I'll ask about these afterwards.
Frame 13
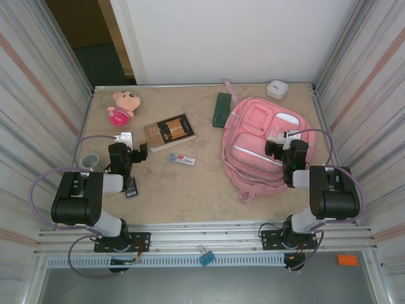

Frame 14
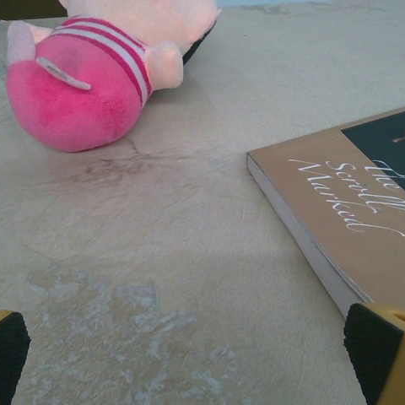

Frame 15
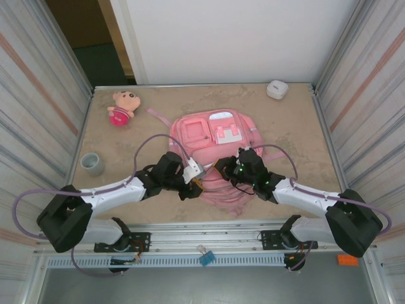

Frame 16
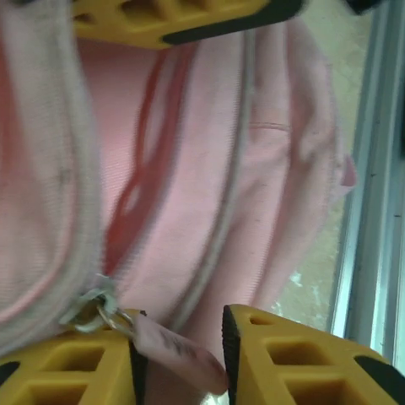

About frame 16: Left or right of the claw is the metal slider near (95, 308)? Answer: left
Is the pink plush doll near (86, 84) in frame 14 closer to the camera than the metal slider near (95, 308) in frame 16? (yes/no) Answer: no
